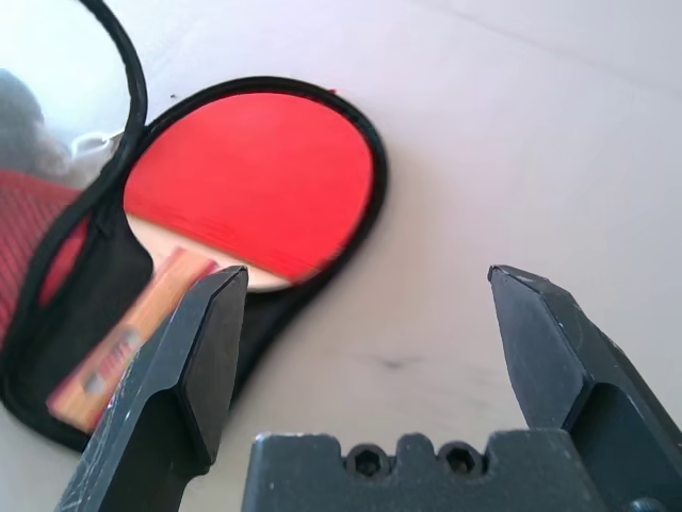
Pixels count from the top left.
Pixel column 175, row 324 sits 9.1 cm from the camera.
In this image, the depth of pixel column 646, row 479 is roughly 6.7 cm.
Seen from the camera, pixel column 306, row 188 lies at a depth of 25.8 cm.
